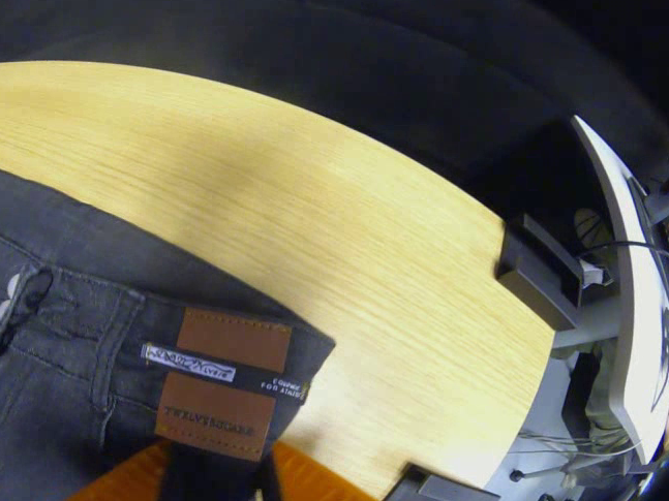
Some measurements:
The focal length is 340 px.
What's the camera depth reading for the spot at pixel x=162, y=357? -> I'd say 10.4 centimeters.
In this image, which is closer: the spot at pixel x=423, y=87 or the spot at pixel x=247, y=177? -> The spot at pixel x=247, y=177 is nearer the lens.
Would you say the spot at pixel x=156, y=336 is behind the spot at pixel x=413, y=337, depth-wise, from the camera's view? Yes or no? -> no
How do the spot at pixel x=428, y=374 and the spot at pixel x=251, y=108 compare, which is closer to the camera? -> The closer one is the spot at pixel x=428, y=374.
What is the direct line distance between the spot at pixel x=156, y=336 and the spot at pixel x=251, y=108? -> Somewhere around 18.1 centimeters.
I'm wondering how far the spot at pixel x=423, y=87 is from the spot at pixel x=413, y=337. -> That's roughly 53.2 centimeters.
